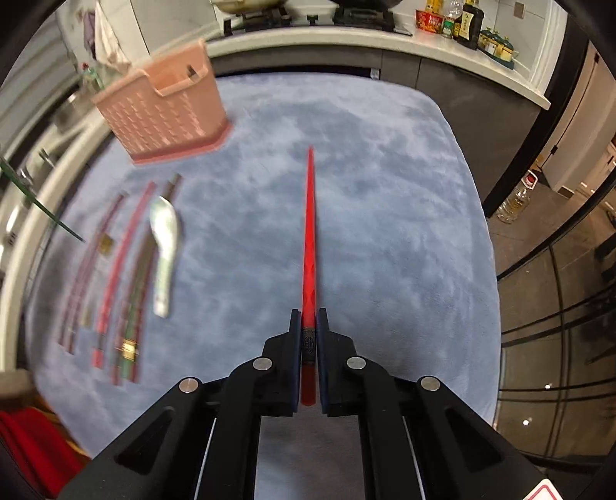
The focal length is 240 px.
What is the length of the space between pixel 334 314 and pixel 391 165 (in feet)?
0.541

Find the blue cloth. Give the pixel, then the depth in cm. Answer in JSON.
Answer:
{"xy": [384, 214], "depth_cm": 20.2}

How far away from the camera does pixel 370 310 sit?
0.557ft

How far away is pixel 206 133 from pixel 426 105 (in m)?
0.347

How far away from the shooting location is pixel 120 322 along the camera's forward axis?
0.182 m

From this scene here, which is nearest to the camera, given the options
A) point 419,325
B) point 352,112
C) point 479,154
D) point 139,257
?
point 419,325

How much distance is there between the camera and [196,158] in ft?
0.890

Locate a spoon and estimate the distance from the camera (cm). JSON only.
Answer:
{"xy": [165, 245], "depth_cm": 20.7}

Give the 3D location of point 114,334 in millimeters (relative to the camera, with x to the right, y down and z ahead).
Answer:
(-203, 79, 177)

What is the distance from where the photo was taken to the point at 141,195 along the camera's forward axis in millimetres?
254

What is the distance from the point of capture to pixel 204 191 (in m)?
0.237

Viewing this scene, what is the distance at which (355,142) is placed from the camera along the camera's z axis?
0.247m

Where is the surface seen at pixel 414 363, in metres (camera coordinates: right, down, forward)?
(0.076, 0.076, 0.150)

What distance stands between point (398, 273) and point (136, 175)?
37.4 centimetres

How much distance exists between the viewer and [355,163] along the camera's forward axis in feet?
0.758

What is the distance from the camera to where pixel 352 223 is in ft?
0.660

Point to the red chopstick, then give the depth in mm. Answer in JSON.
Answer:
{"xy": [310, 239], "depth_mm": 174}

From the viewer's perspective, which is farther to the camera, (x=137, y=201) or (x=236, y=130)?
(x=236, y=130)

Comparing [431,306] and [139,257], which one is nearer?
[431,306]

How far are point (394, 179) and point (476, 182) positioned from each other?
977 mm
